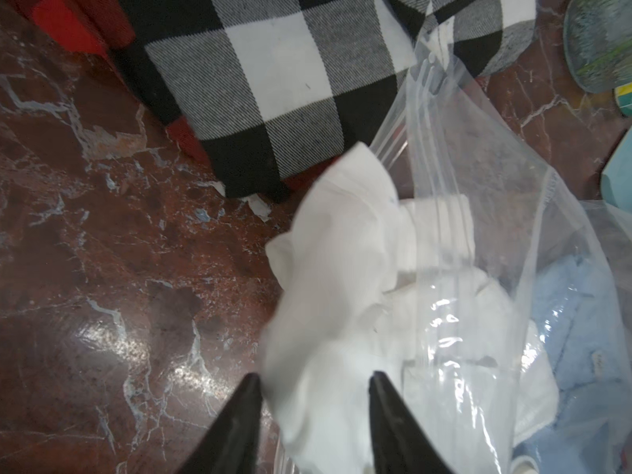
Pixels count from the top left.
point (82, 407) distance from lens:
17 centimetres
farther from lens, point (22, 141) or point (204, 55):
point (22, 141)
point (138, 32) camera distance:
11 centimetres
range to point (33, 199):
15 centimetres
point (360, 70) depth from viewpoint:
14 centimetres
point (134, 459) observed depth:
18 centimetres
